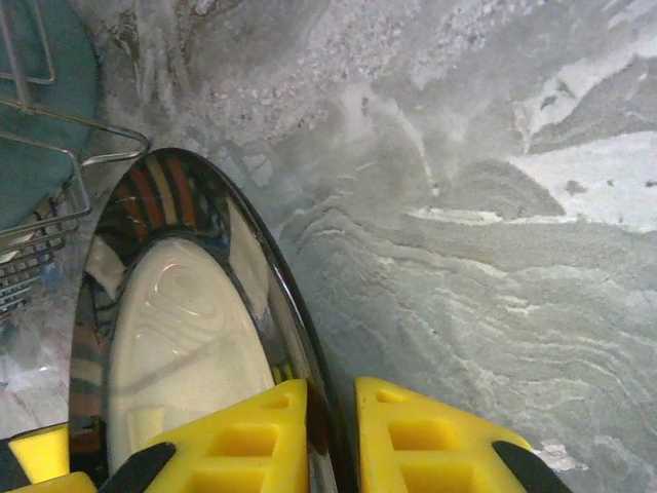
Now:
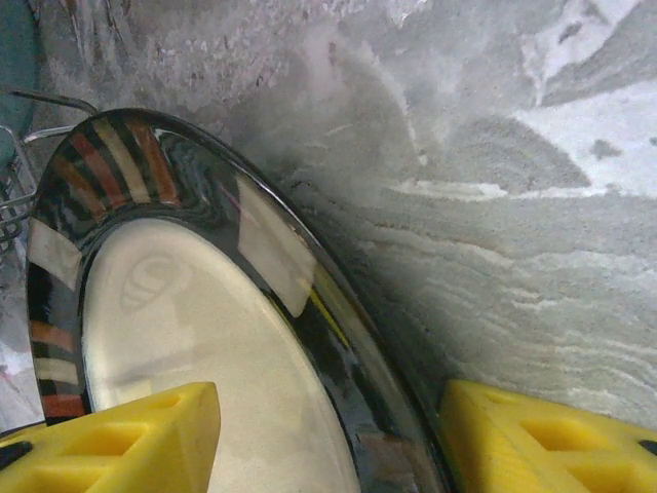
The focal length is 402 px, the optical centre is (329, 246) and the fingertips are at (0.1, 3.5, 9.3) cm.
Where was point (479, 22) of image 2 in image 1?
[482, 89]
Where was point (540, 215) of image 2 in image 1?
[527, 237]
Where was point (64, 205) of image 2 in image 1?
[118, 227]
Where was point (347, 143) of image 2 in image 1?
[373, 176]
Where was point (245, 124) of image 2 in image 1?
[286, 158]
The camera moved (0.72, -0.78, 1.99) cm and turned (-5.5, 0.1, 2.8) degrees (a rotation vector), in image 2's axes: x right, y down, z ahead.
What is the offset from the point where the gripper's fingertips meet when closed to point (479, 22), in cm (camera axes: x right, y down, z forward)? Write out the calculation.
Match in image 1: (482, 89)
Lens distortion: small, but the shift is too small to rely on once the turn is undone
Depth: about 7.3 cm
Right of the camera = (x - centre x) * depth / focal length = (479 - 329) * 7.3 / 402 = 2.7 cm
Down from the camera = (y - centre y) * depth / focal length = (22 - 246) * 7.3 / 402 = -4.1 cm
Offset = (right, down, depth) - fingertips = (2.7, -4.1, 7.3) - (0.1, 3.5, 9.3) = (2.6, -7.6, -2.0) cm
Is that point where the fingertips would close? no
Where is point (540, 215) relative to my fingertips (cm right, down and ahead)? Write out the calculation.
Match in image 1: (527, 237)
Lens distortion: small
Without the rotation = (527, 237) rotated by (5.5, -0.1, -2.8) degrees = (526, 188)
Disparity in y = 188 - 215 = -27 px
Pixels from centre = 188 - 246 = -58 px
Depth = (focal length * move down - pixels from centre * move ahead) / disparity = (402 * (-0.78) - (-58) * 1.99) / (-27) = (-313.56 - (-115.42)) / (-27) = -198.14 / (-27) = 7.3 cm
Right of the camera = (x - centre x) * depth / focal length = (540 - 329) * 7.3 / 402 = 3.8 cm
Down from the camera = (y - centre y) * depth / focal length = (215 - 246) * 7.3 / 402 = -0.6 cm
Offset = (right, down, depth) - fingertips = (3.8, -0.6, 7.3) - (0.1, 3.5, 9.3) = (3.7, -4.1, -2.0) cm
Is that point where the fingertips would close? no
